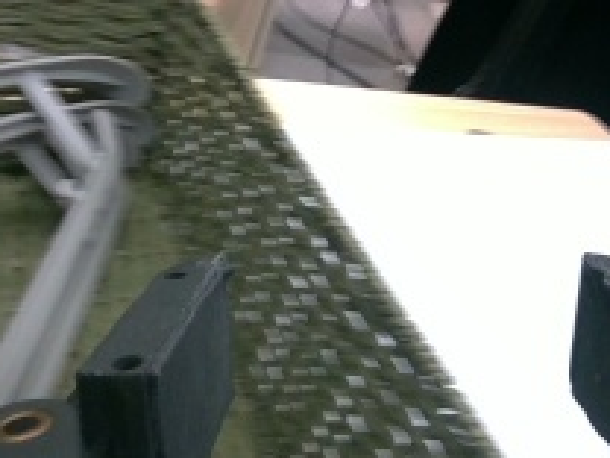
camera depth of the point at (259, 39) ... 71 inches.
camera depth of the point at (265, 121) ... 10 inches.
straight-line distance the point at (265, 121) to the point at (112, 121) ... 5 inches.
